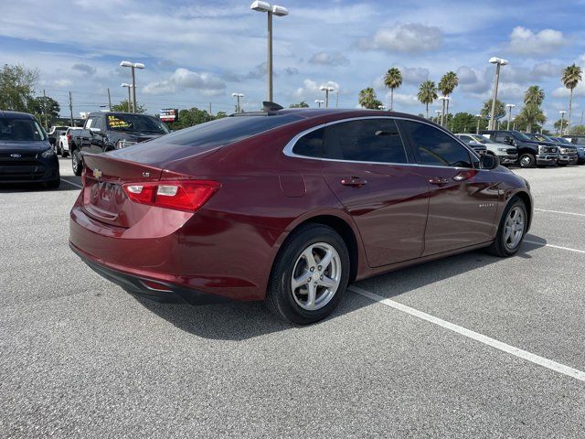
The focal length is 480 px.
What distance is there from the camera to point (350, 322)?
11.9 feet

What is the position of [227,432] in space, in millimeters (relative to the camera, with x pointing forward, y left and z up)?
(2305, 317, -1031)

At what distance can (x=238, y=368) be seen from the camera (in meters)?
2.90

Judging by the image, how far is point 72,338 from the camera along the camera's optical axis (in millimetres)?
3225

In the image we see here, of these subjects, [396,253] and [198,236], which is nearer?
[198,236]

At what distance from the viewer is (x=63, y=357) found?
9.76ft

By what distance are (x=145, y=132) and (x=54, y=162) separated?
2.24m

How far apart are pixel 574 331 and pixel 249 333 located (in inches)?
96.5

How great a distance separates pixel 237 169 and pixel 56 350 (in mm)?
1645

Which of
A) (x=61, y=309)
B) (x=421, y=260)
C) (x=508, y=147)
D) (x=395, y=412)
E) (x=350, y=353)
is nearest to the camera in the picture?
(x=395, y=412)

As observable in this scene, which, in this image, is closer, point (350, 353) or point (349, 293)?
point (350, 353)

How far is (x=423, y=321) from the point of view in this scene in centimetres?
368

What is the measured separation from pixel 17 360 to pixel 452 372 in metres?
2.67

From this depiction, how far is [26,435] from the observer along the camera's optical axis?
2.23m

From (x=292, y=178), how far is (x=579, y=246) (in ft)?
16.3

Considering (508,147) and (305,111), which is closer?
(305,111)

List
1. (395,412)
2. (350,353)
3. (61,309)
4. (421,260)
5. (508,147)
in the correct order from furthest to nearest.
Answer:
(508,147) → (421,260) → (61,309) → (350,353) → (395,412)

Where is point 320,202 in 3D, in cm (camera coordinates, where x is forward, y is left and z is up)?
(341, -20, 12)

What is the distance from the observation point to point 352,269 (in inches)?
152

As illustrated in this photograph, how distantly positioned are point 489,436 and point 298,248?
1613 millimetres

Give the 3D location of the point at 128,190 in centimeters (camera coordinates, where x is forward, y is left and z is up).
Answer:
(313, 108, 19)

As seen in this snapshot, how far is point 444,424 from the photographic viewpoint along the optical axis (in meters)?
2.40

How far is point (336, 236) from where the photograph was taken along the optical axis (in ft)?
11.8
